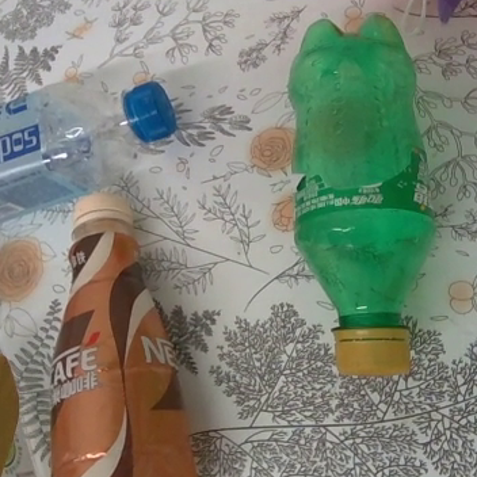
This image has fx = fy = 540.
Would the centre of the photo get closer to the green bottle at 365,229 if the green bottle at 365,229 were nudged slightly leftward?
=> Yes
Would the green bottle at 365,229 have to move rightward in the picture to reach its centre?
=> No
